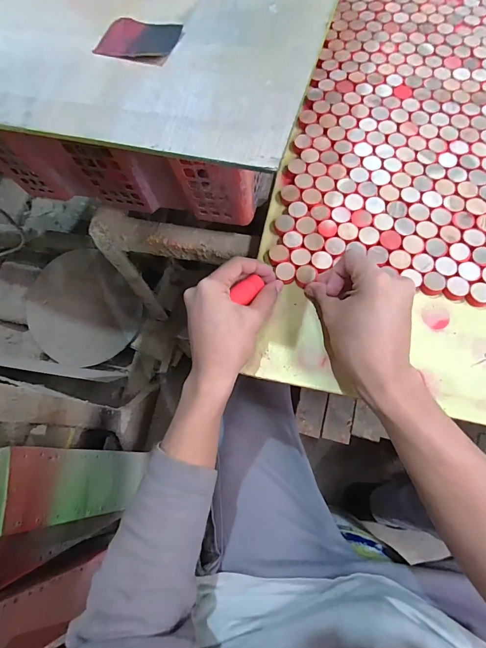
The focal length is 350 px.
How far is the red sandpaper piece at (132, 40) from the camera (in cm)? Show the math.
Opposite edges: (102, 36), (176, 44)
Actual size ≈ 5.7 cm
Apparent size = √((176 − 102)² + (44 − 36)²) = 74 px
Depth = focal length × actual size / apparent size = 350 × 5.7 / 74 = 27.0 cm
